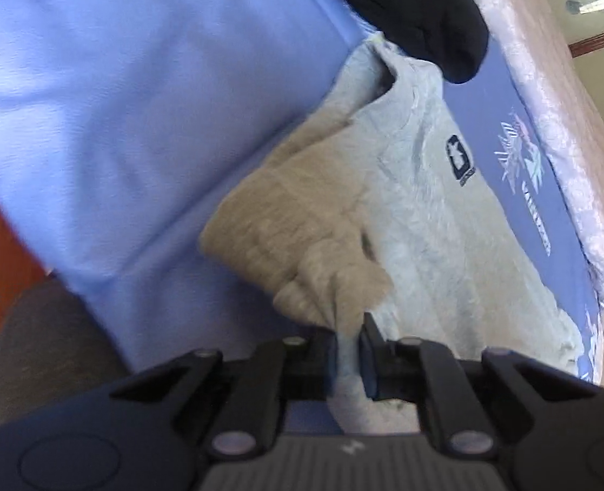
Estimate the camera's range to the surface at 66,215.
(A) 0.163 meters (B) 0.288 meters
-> (A) 0.163 meters
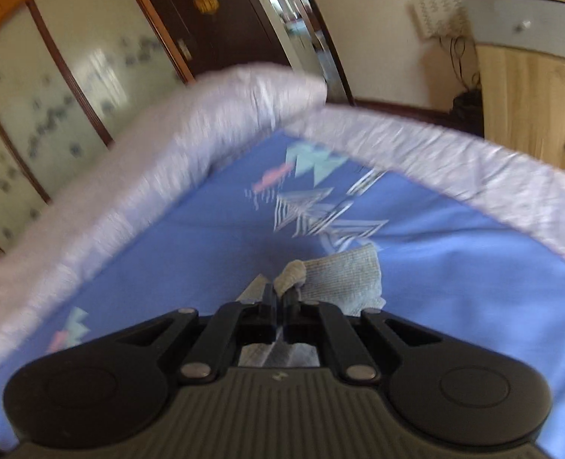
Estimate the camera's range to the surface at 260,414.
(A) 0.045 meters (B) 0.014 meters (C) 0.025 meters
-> (A) 0.045 meters
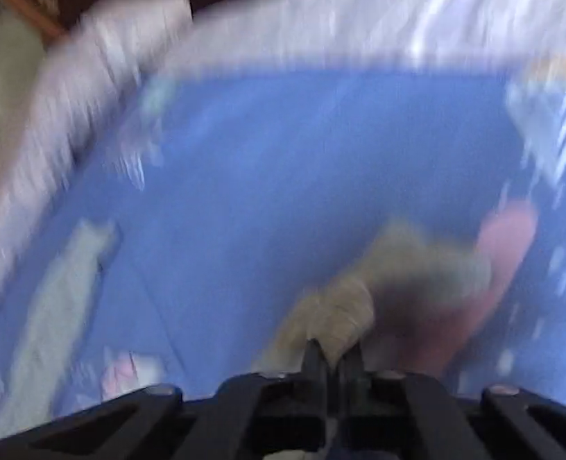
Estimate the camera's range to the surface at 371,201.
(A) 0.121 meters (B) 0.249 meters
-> (B) 0.249 meters
